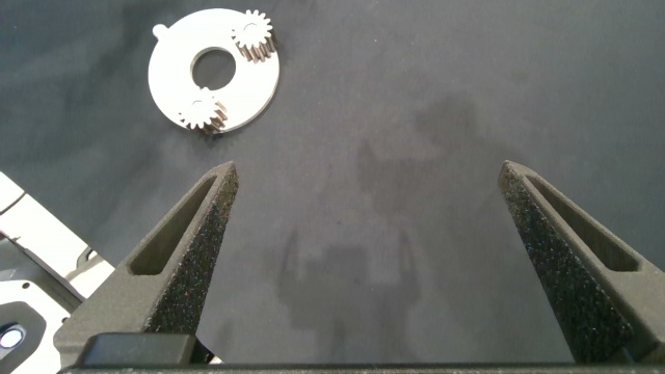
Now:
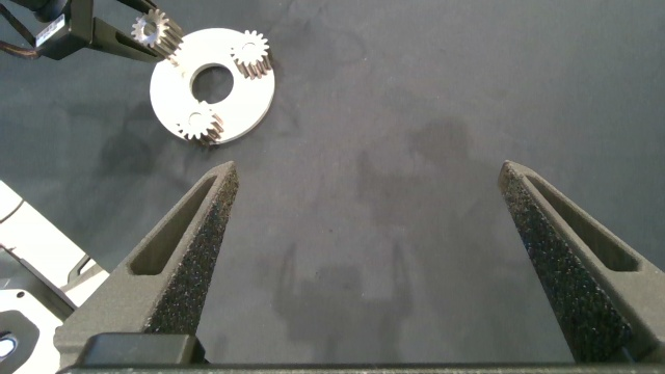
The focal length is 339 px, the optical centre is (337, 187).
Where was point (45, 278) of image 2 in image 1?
[50, 268]
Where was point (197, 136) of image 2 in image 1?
[200, 125]
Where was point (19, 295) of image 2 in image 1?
[24, 286]
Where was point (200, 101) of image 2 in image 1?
[201, 87]
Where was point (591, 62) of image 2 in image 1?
[620, 42]
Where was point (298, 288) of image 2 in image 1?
[306, 282]
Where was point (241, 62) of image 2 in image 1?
[243, 45]
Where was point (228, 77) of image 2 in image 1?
[229, 61]
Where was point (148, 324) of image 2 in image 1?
on the gripper
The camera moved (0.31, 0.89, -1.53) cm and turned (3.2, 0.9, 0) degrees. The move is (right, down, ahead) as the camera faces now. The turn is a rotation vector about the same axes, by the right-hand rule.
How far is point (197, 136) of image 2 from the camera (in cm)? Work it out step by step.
Match in image 1: (200, 125)
Lens distortion: small
Corrected for the turn = (200, 125) rotated by (-3.2, -0.9, 0) degrees = (195, 144)
Disparity in y = 144 − 136 = 8 px, too small to triangulate
Depth by eye ≈ 34.7 cm
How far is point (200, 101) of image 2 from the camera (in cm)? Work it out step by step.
Match in image 1: (201, 87)
Lens distortion: small
Corrected for the turn = (201, 87) rotated by (-3.2, -0.9, 0) degrees = (197, 107)
Disparity in y = 107 − 101 = 6 px, too small to triangulate
Depth by eye ≈ 37.4 cm
